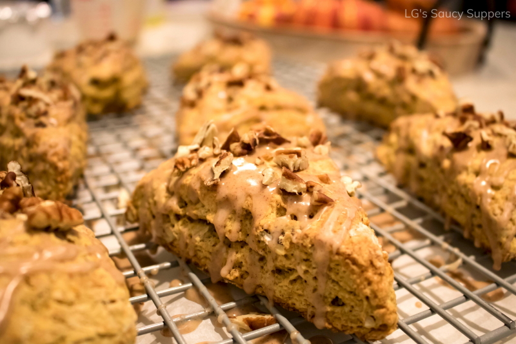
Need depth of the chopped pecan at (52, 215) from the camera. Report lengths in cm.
20.6 centimeters
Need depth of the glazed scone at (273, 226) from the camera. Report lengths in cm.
22.6 centimeters
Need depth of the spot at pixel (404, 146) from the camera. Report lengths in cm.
32.5 centimeters
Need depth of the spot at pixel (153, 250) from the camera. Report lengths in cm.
26.6 centimeters
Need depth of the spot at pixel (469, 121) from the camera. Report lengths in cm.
29.5 centimeters
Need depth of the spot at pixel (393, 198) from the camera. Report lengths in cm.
31.5 centimeters
